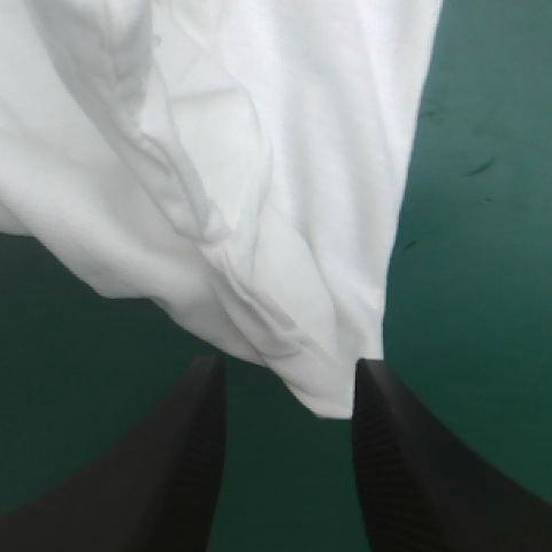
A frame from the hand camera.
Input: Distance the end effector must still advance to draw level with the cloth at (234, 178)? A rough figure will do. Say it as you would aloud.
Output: Four centimetres.
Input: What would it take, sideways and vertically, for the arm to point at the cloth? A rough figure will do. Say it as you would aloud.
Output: One centimetre left; four centimetres up.
